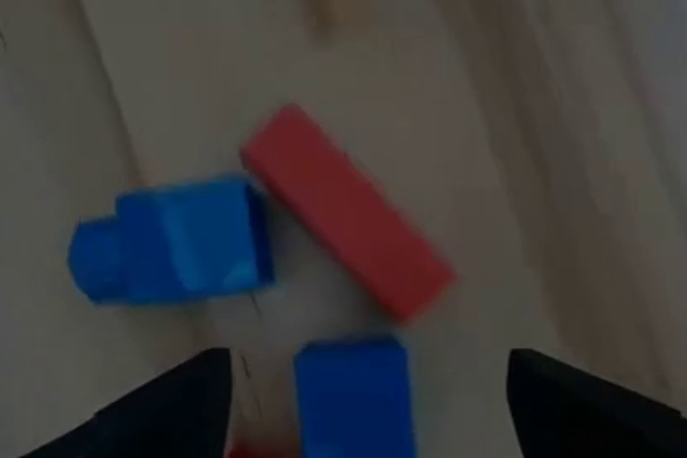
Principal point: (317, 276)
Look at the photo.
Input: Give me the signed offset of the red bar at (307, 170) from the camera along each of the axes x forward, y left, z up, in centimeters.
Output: (17.0, 0.4, 3.3)
